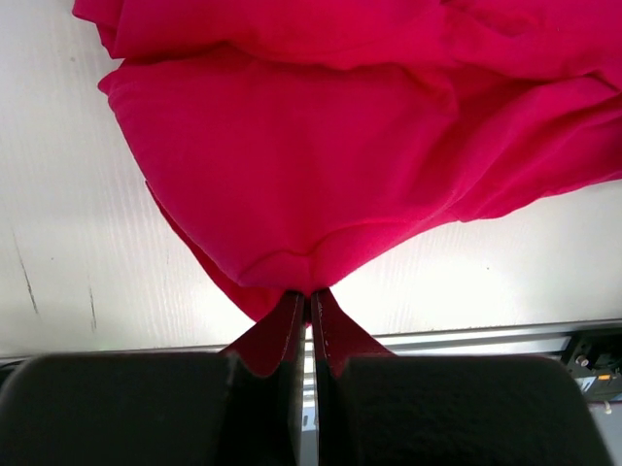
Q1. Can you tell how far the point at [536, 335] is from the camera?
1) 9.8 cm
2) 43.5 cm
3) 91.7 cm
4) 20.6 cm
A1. 2

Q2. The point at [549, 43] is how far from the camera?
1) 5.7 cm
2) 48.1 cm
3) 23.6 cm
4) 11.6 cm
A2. 3

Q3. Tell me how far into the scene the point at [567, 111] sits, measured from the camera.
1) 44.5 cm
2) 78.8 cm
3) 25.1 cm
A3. 3

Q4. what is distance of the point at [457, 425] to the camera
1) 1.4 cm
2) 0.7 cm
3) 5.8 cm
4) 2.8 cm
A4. 4

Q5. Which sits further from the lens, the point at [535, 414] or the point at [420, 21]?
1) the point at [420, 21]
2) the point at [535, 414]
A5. 1

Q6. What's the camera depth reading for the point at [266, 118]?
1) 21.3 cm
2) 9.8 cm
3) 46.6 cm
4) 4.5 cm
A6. 1

